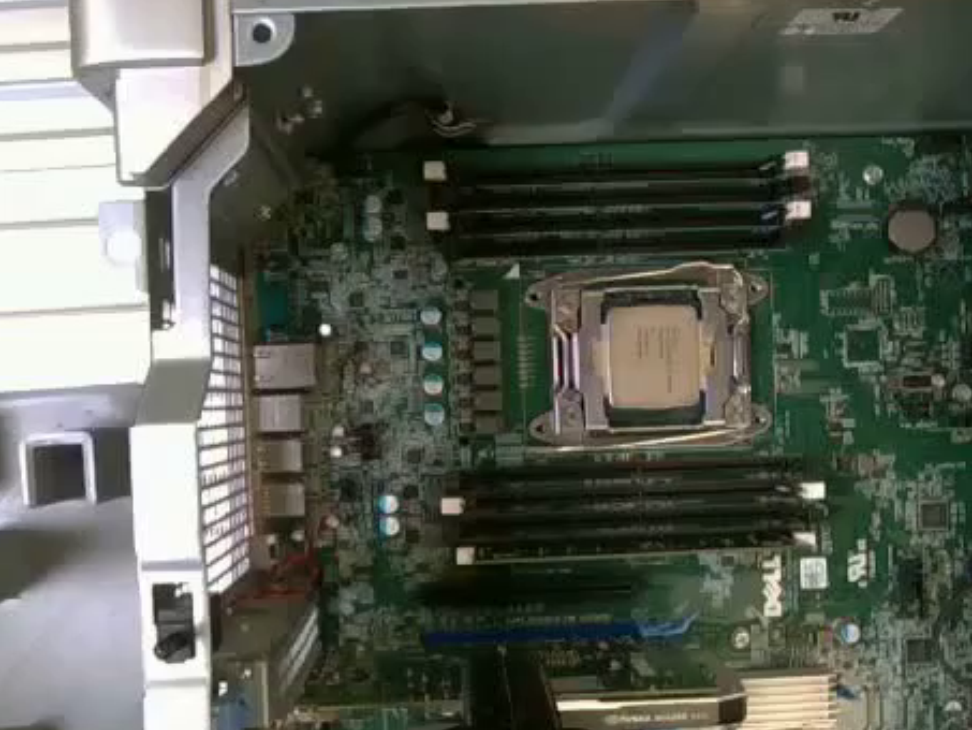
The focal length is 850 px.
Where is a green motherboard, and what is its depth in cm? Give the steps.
Pixel: (679, 608)
Edges: (617, 146), (621, 725)
Size in the image = sqrt((621 - 617)^2 + (725 - 146)^2) = 579 px
True size ≈ 23.0 cm
Depth = focal length * true size / size in the image = 850 * 23.0 / 579 = 33.8 cm
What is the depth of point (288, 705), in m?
0.277
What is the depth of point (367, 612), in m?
0.359
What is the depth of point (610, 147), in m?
0.354
